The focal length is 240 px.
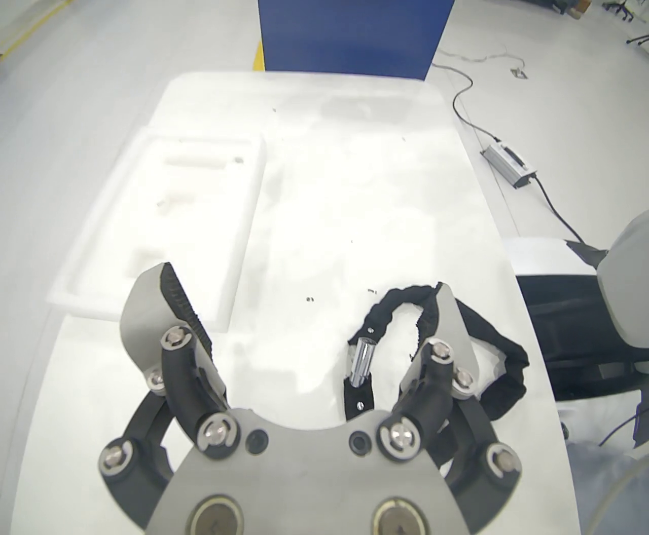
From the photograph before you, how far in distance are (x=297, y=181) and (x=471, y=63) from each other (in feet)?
7.97

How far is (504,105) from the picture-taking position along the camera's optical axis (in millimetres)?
1577

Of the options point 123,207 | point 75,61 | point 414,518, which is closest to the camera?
point 414,518

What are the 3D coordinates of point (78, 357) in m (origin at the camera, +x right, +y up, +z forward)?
(-0.271, -0.100, 0.264)

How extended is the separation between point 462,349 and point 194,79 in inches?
27.30

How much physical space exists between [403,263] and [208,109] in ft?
1.55

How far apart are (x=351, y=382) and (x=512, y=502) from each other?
0.686ft

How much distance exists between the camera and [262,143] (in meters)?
0.39

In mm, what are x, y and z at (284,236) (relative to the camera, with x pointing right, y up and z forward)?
(-38, 51, 349)

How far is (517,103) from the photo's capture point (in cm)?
159.7

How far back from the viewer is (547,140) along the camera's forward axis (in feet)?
4.75

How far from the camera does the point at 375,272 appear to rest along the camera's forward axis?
12.92 inches

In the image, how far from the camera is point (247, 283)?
316 mm

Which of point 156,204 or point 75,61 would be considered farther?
point 75,61

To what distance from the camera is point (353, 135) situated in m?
0.45

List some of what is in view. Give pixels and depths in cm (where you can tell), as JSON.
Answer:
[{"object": "cylinder", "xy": [362, 362], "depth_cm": 24.2}, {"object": "chain", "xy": [501, 365]}, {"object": "blue panel", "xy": [355, 35], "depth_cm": 51.3}]

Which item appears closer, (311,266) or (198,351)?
(198,351)

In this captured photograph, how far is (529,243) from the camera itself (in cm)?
69.0
